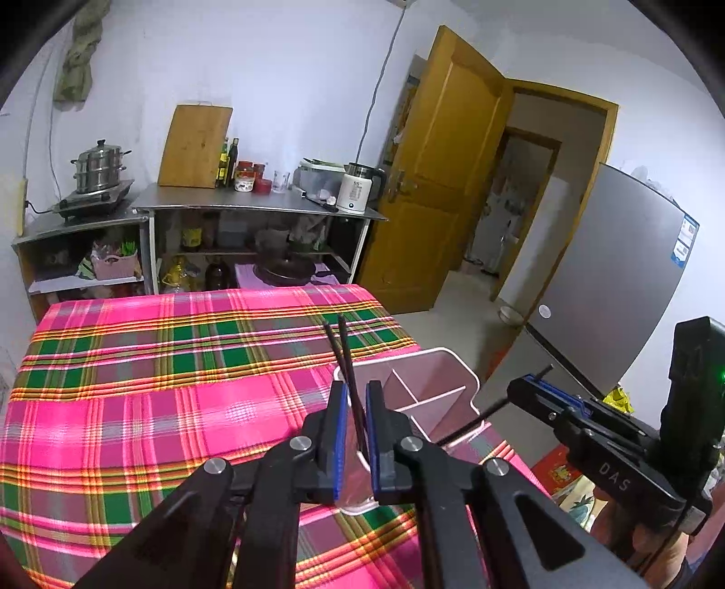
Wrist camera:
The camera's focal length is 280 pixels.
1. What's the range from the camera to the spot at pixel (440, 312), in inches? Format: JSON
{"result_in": 88.9}
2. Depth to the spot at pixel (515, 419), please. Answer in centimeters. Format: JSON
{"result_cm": 107.9}
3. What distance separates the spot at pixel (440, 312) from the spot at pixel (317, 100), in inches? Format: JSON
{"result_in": 71.6}
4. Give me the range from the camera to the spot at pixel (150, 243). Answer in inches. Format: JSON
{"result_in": 33.3}
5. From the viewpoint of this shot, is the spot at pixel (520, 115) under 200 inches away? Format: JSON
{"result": true}
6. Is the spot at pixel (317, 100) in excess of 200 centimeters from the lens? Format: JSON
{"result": false}
